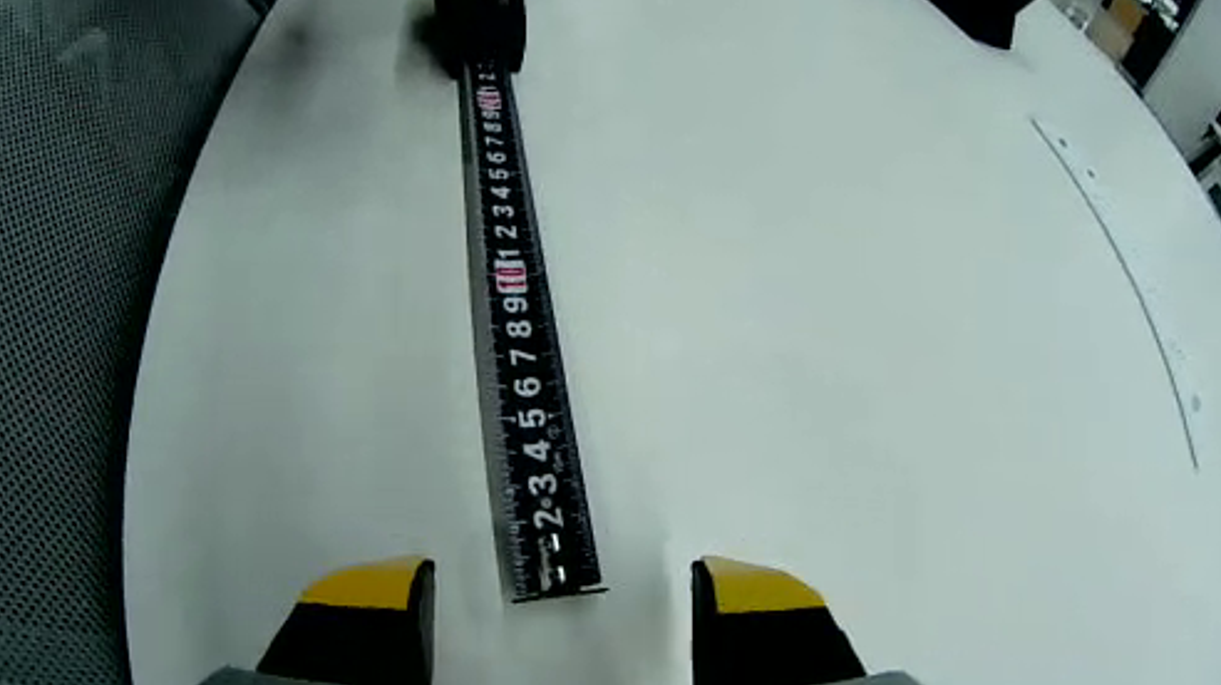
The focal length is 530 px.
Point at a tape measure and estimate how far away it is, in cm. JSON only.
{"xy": [529, 433], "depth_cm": 14.8}
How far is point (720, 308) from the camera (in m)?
0.18
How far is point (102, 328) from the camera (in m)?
0.18
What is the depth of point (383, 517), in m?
0.15
